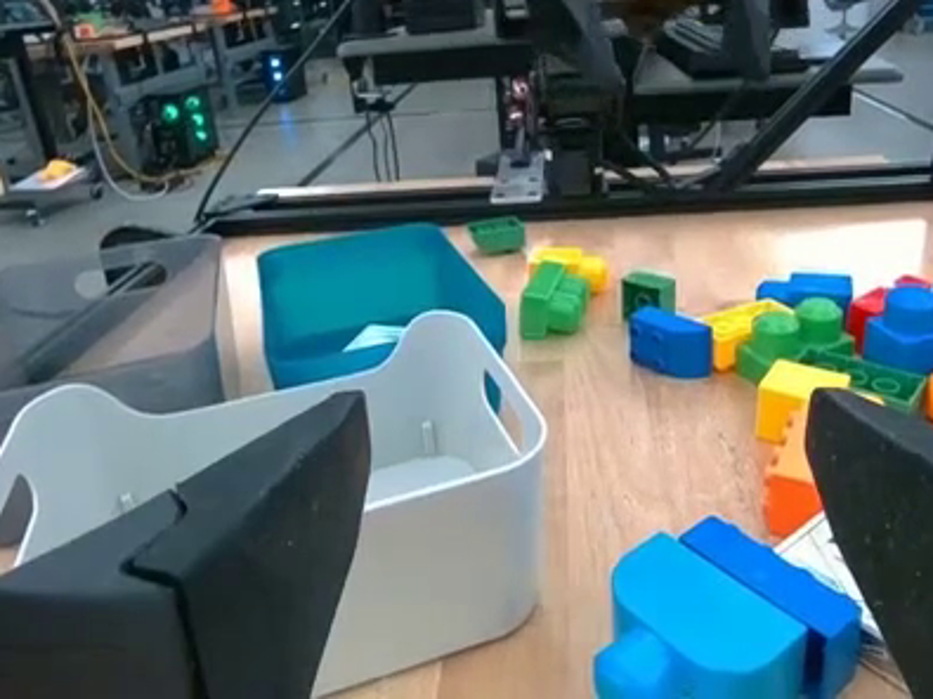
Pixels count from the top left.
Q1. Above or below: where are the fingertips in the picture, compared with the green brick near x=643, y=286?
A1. below

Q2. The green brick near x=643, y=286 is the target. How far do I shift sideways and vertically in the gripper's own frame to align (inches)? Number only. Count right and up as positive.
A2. [3.1, -4.9]

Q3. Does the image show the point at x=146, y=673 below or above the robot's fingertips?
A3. below

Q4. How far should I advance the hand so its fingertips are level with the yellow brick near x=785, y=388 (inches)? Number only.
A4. 9.6

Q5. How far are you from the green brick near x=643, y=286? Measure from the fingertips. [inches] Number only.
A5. 16.4

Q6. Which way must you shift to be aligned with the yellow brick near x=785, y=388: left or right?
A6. right

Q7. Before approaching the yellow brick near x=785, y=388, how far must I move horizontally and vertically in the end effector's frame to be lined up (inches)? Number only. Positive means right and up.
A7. [4.9, -4.9]

